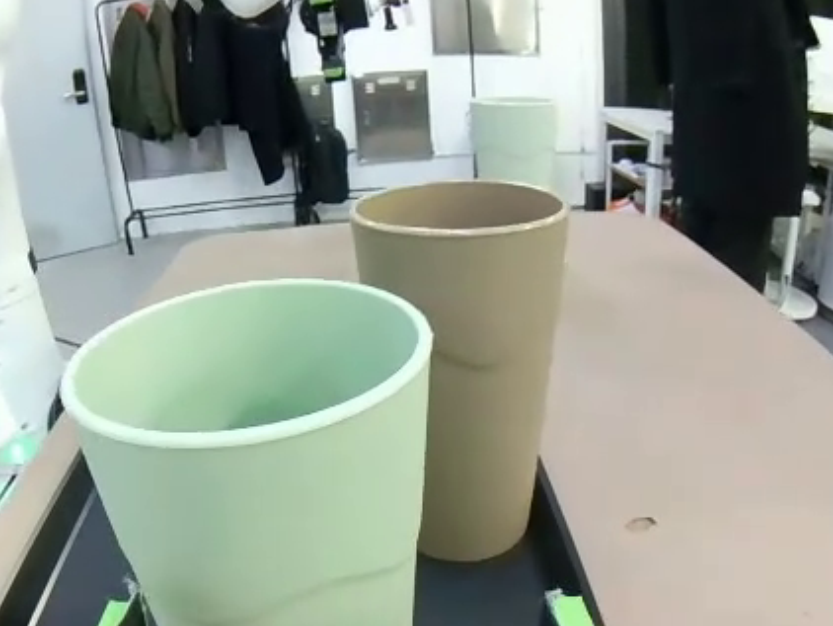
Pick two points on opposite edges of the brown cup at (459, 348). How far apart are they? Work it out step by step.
Physical size ≈ 16.9 cm
Endpoints: (459, 182), (459, 559)
Size in pixels = 559 - 182 = 377 px
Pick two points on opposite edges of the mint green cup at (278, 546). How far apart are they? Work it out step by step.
Physical size ≈ 7.1 cm
Endpoints: (118, 537), (416, 554)
Size in pixels = √((416 - 118)² + (554 - 537)²) = 298 px
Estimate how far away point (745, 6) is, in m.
1.496
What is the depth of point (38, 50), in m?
3.387
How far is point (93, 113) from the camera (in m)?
3.599
